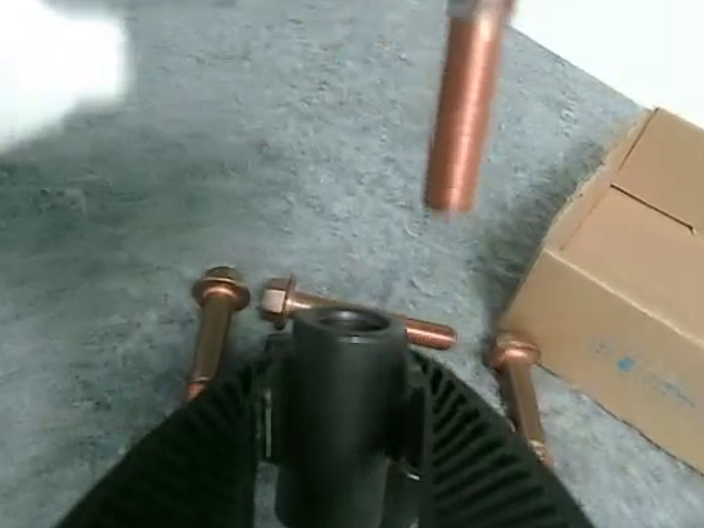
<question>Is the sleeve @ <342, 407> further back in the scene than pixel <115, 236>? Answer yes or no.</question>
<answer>No</answer>
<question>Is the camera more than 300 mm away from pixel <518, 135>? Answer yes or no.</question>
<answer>Yes</answer>
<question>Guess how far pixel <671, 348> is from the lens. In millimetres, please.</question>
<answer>I'd estimate 224 mm.</answer>
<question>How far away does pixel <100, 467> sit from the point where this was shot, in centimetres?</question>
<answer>I'd estimate 20.4 cm.</answer>
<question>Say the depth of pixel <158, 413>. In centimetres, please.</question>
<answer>It's about 21.9 cm away.</answer>
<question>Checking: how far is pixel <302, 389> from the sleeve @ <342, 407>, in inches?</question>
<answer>~0.3 in</answer>
